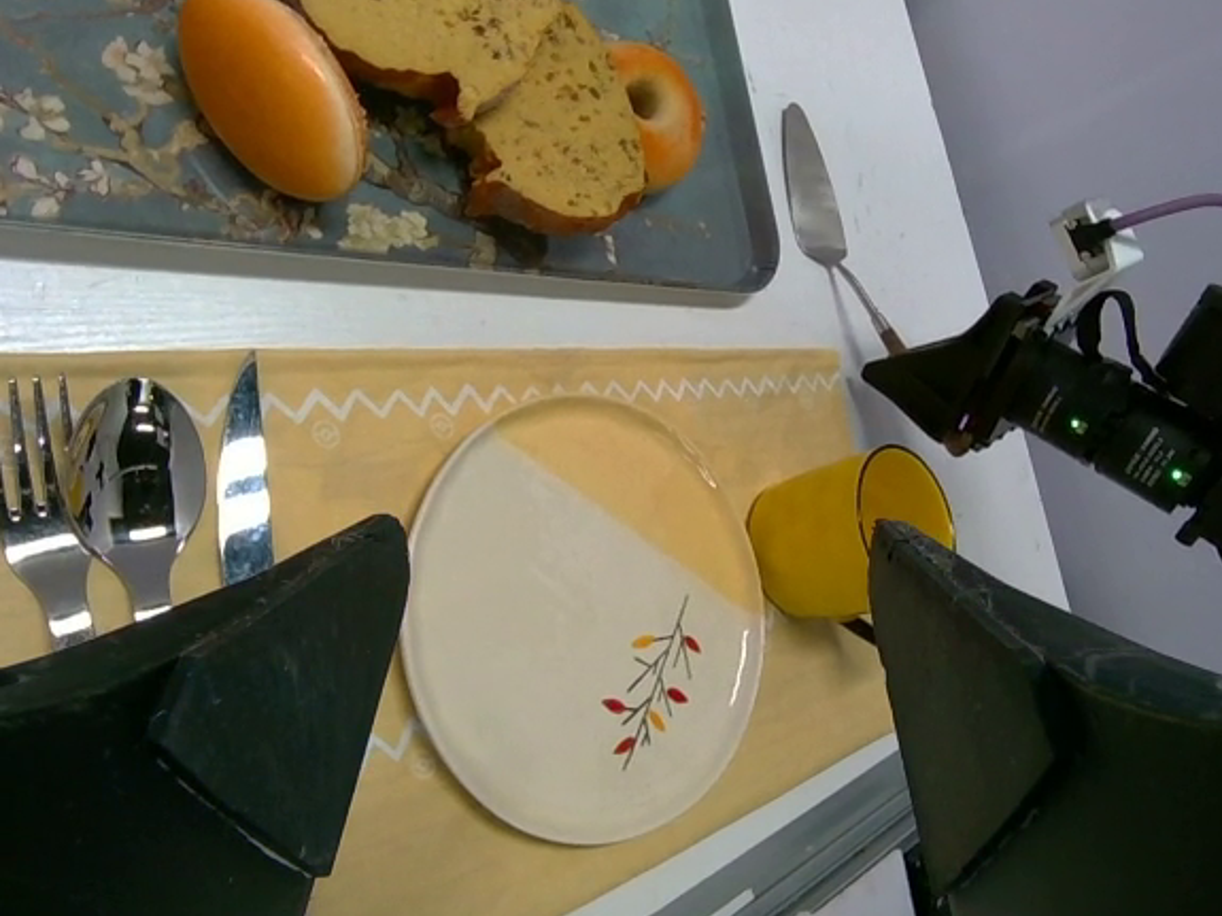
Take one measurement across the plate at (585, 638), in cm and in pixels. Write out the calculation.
Actual size: about 20.7 cm
Edge pixels: (563, 844), (606, 400)
Size in the image = sqrt((606 - 563)^2 + (844 - 400)^2) = 446 px
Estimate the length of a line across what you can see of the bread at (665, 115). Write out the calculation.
Actual size: about 7.5 cm
Edge pixels: (647, 44), (681, 178)
Size in the image = sqrt((681 - 647)^2 + (178 - 44)^2) = 138 px
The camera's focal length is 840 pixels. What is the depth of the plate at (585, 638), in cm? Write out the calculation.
Depth = focal length * actual size / size in the image = 840 * 20.7 / 446 = 39.0 cm
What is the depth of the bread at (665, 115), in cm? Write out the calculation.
Depth = focal length * actual size / size in the image = 840 * 7.5 / 138 = 45.7 cm
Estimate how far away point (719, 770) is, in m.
0.416
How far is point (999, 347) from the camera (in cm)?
48.2
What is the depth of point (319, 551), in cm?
12.2
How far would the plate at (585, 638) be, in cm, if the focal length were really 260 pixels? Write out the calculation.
Depth = focal length * actual size / size in the image = 260 * 20.7 / 446 = 12.1 cm
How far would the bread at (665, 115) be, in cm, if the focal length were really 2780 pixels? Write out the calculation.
Depth = focal length * actual size / size in the image = 2780 * 7.5 / 138 = 151.1 cm
